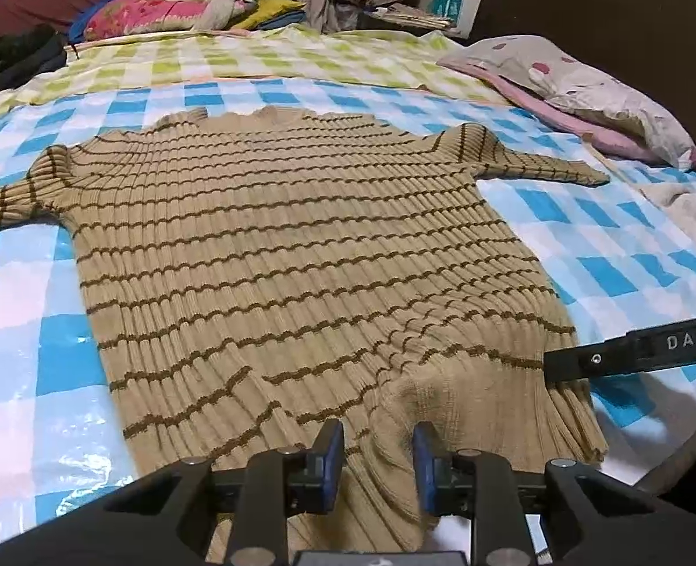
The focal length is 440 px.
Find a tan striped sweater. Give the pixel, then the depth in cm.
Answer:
(289, 274), 28.4 cm

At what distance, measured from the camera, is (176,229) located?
0.983 feet

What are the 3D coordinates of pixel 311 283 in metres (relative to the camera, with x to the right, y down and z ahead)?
(-0.023, 0.000, 0.279)

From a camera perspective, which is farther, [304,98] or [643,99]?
[643,99]

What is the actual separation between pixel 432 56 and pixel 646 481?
4.304 feet

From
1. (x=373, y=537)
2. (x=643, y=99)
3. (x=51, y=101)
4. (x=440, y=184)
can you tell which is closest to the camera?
(x=373, y=537)

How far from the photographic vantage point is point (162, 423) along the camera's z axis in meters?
0.187

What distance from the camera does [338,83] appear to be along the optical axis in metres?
0.739

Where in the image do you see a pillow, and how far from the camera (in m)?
[579,82], 0.843 m

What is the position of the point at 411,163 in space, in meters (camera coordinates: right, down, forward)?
(0.065, -0.127, 0.444)

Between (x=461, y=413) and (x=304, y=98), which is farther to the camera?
(x=304, y=98)

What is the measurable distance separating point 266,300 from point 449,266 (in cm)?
13.8

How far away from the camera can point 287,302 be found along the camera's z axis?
26.3 cm

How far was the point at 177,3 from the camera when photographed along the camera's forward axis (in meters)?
1.482

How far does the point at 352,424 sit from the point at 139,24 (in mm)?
1904

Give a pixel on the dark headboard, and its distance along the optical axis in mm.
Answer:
[667,30], 811 mm

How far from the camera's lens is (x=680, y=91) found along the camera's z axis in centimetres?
81.4

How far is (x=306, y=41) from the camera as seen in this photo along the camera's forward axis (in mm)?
1096

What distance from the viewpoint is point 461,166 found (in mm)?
449

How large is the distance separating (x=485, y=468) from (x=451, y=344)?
12.7 cm
